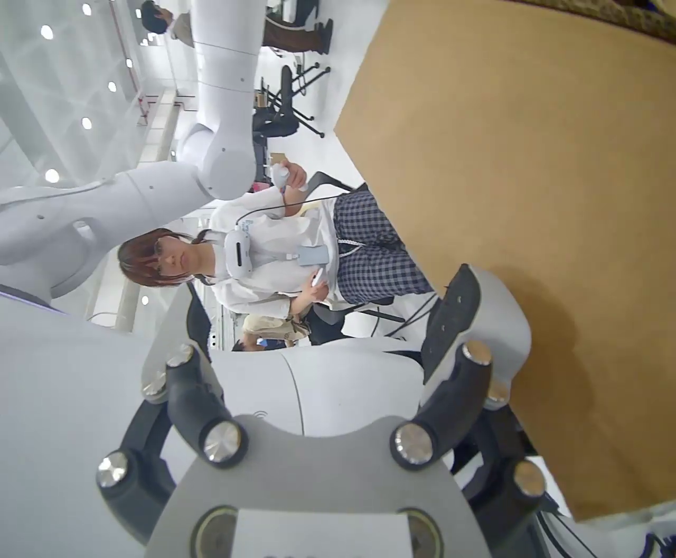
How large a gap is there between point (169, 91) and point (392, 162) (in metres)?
6.929

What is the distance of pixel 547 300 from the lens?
0.096m

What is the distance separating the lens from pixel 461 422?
59mm

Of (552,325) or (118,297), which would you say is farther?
(118,297)

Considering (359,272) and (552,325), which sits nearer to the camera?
(552,325)

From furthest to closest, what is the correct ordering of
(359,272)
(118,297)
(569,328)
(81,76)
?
(81,76) > (118,297) > (359,272) > (569,328)

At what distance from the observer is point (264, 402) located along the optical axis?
24.2cm

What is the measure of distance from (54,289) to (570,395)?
50.9 cm

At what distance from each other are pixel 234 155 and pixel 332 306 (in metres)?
0.690

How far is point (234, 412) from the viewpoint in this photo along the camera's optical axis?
229 millimetres

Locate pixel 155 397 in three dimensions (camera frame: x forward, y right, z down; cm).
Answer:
(7.5, -5.1, 3.8)

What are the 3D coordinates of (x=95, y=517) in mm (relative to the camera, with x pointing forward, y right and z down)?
(152, -157, 170)

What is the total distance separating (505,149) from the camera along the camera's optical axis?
0.359 feet

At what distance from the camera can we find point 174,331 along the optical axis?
0.092 metres

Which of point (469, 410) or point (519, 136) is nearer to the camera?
point (469, 410)

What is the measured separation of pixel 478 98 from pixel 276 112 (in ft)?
8.856

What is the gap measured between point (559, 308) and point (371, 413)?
219 millimetres

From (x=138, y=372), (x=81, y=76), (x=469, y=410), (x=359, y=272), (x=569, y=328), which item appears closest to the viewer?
(x=469, y=410)

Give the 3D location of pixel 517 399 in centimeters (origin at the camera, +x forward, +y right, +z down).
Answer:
(10.6, 8.6, 5.8)

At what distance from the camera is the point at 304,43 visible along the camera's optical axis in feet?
6.777

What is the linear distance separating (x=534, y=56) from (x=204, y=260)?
0.932 meters

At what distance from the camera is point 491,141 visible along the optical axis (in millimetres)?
115

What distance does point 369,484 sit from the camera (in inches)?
1.93
